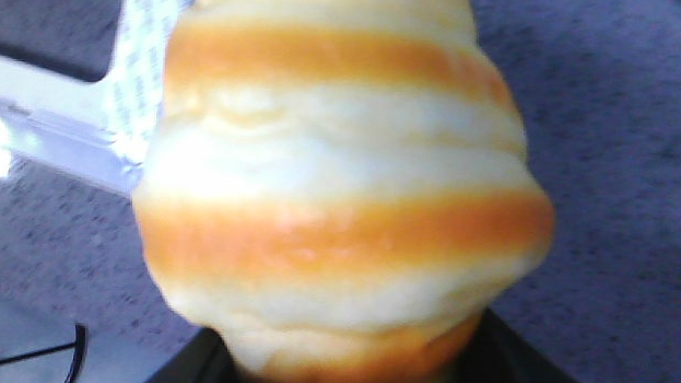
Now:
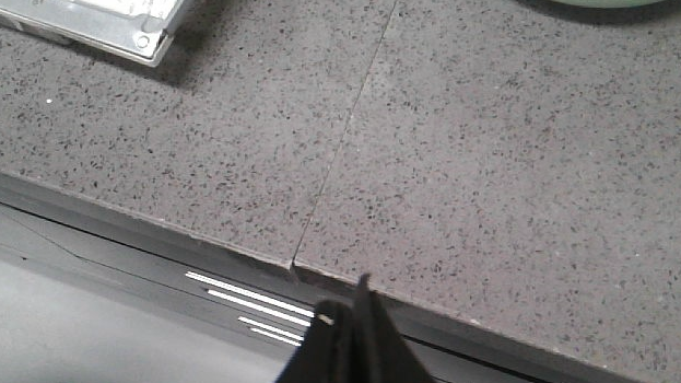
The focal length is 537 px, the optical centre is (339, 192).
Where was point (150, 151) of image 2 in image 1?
hidden
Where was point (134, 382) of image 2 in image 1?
hidden
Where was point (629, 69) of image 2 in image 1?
out of view
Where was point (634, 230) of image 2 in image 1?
out of view
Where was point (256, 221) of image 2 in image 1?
hidden
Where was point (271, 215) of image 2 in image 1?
hidden
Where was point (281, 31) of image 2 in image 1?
hidden
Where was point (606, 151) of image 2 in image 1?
out of view
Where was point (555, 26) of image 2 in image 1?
out of view
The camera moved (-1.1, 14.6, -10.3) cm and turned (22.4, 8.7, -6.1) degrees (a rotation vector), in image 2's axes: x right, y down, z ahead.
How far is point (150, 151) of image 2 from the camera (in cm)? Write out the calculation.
In image 1: hidden, so can't triangulate
Estimated depth ≈ 30.9 cm
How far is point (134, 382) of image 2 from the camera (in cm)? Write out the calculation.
In image 1: hidden, so can't triangulate
Estimated depth ≈ 91.4 cm
